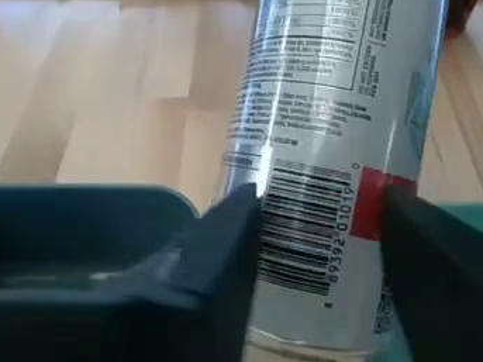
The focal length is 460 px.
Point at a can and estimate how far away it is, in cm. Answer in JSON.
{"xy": [349, 80], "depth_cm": 10.6}
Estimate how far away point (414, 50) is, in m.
0.111
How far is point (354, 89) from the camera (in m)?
0.106
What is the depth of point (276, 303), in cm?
10.0
